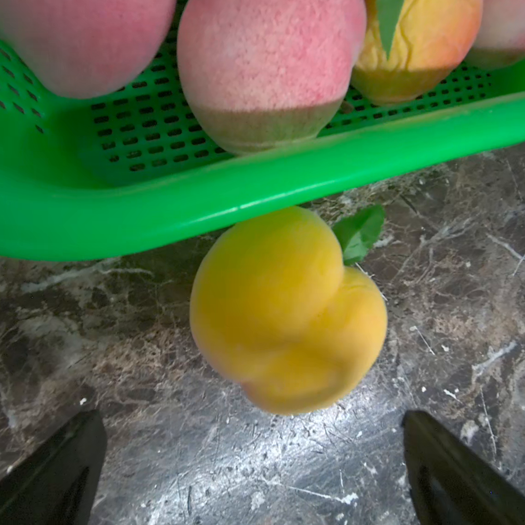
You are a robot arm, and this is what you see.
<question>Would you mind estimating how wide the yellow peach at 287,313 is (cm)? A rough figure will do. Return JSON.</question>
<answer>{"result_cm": 6}</answer>
